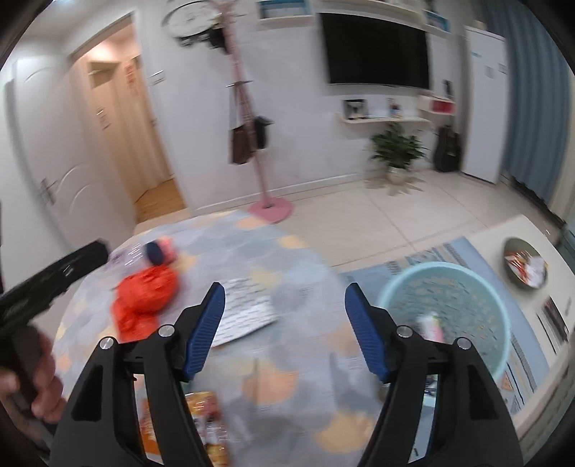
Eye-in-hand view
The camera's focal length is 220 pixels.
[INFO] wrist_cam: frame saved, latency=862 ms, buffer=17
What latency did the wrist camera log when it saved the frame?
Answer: 862 ms
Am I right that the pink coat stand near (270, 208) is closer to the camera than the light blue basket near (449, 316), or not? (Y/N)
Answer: N
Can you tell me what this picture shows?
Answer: Black gripper fingers reach over a patterned surface with red and white items and a light blue tub, in a room with a wall-mounted screen, a pink stand and a potted plant.
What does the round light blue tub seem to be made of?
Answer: Plastic
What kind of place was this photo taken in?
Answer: It looks like a room in a home, with pale walls and a light-coloured floor.
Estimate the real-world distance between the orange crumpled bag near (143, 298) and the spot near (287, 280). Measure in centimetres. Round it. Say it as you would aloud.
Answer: twenty centimetres
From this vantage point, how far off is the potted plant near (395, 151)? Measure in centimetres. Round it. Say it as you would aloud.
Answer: one hundred fifty-seven centimetres
